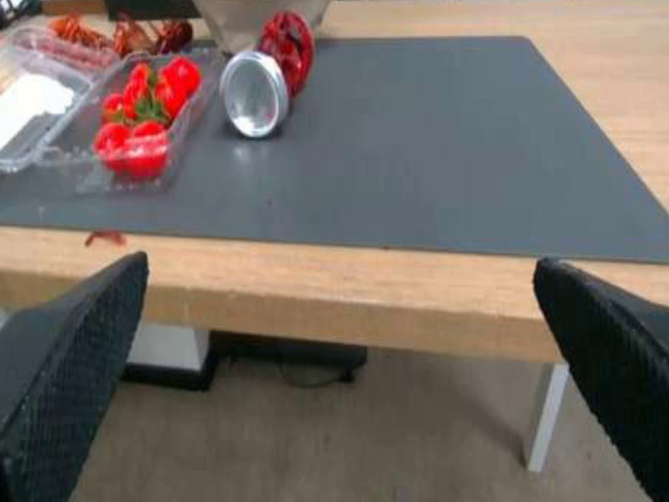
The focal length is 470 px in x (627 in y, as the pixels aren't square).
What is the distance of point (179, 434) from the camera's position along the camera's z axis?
107.9 centimetres

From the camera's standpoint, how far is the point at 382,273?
23.2 cm

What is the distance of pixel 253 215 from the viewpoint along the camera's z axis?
10.85 inches

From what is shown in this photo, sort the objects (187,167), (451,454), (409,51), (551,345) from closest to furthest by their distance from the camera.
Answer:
1. (551,345)
2. (187,167)
3. (409,51)
4. (451,454)

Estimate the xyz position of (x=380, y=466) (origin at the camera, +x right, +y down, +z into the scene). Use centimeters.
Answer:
(9.6, 35.1, 103.4)

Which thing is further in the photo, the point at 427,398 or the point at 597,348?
the point at 427,398

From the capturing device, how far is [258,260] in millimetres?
242

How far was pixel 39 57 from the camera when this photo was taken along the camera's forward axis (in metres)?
0.41

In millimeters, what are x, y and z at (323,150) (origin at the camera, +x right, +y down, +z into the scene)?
(-9, -53, 336)

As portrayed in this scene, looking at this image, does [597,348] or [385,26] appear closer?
[597,348]

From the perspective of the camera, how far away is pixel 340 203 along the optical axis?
0.28 metres

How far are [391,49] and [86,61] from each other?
0.32m

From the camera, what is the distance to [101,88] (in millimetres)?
382

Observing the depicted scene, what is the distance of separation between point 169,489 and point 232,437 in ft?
0.53

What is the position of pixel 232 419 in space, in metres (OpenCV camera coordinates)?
(-0.245, 0.302, 1.108)

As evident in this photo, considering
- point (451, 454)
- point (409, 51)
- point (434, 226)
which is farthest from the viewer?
point (451, 454)

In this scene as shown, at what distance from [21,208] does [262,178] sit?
0.522 feet

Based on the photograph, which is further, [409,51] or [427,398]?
[427,398]

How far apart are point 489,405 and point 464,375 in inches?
3.42

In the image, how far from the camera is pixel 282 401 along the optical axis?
1153 mm

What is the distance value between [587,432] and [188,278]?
1.12 m

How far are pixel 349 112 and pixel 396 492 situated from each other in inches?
30.22

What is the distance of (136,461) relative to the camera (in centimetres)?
102.7
